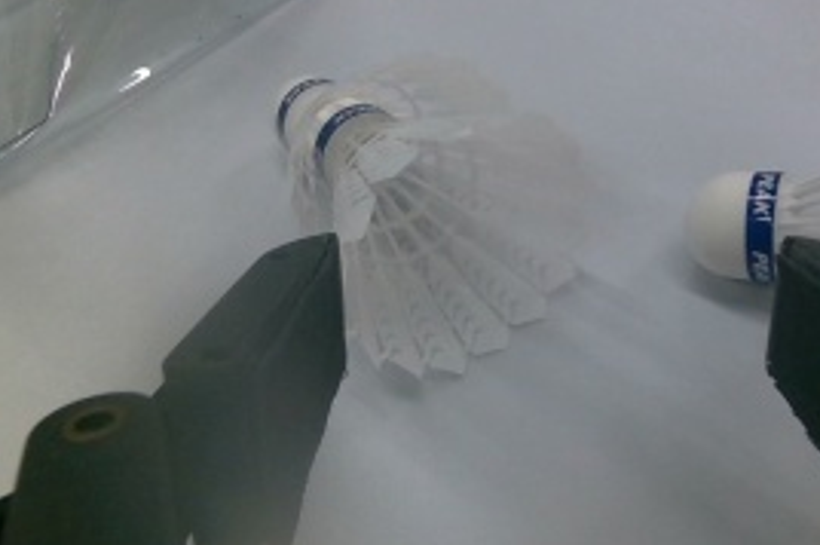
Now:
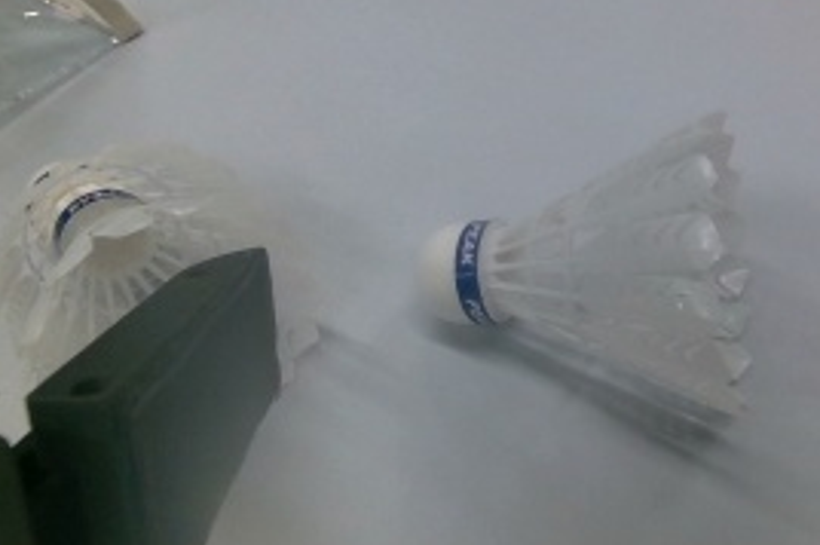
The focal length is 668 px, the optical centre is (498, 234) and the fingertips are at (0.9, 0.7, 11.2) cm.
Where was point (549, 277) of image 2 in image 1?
out of view
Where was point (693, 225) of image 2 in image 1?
out of view
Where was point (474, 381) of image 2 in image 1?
[738, 337]
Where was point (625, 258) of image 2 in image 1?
out of view
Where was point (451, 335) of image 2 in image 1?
[711, 288]
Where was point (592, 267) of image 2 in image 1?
out of view
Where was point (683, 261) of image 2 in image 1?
out of view
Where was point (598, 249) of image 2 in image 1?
out of view
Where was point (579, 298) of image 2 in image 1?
out of view
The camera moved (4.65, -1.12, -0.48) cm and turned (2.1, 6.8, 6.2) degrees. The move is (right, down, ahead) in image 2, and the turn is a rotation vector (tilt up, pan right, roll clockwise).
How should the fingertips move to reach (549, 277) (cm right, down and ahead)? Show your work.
Match in image 1: out of view, so can't triangulate
Depth ≈ 14.4 cm
Right of the camera = (x - centre x) * depth / focal length = (549 - 498) * 14.4 / 668 = 1.1 cm
Down from the camera = (y - centre y) * depth / focal length = (277 - 234) * 14.4 / 668 = 0.9 cm
From the fingertips = (right, down, depth) - fingertips = (1.1, 0.9, 14.4) - (0.9, 0.7, 11.2) = (0.2, 0.2, 3.2) cm
Between the fingers? no
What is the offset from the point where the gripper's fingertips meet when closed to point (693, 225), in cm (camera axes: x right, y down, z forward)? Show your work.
Match in image 1: out of view, so can't triangulate
Depth ≈ 12.3 cm
Right of the camera = (x - centre x) * depth / focal length = (693 - 498) * 12.3 / 668 = 3.6 cm
Down from the camera = (y - centre y) * depth / focal length = (225 - 234) * 12.3 / 668 = -0.2 cm
From the fingertips = (right, down, depth) - fingertips = (3.6, -0.2, 12.3) - (0.9, 0.7, 11.2) = (2.7, -0.9, 1.1) cm
Between the fingers? maybe
